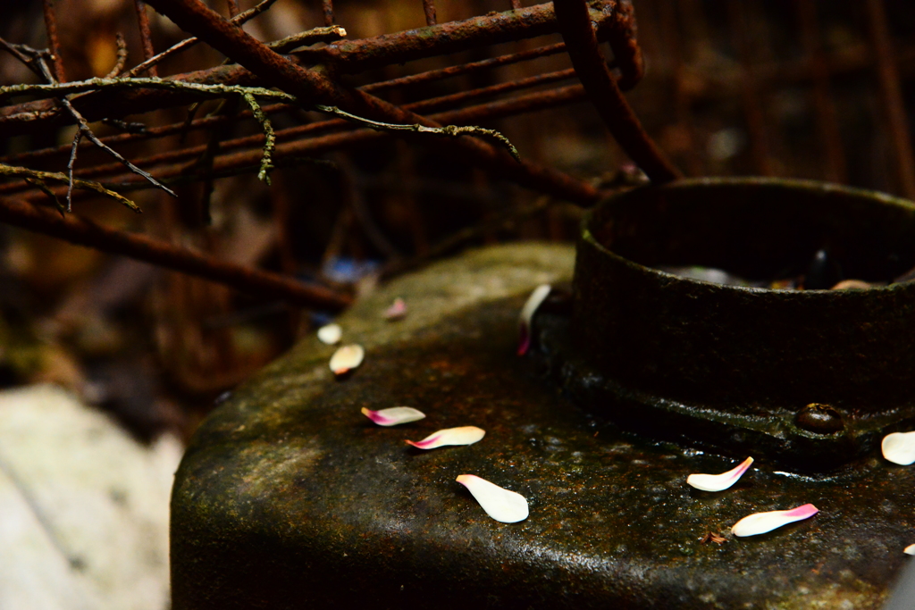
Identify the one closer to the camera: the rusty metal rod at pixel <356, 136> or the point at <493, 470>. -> the point at <493, 470>
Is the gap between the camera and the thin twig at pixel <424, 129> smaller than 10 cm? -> no
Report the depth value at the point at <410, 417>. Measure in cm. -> That's 22.4 cm.
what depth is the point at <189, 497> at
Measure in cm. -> Roughly 21.1 cm.
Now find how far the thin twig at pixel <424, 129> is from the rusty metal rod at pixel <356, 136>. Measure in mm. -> The distance is about 50 mm.
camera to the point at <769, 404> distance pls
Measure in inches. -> Close to 7.9 in.
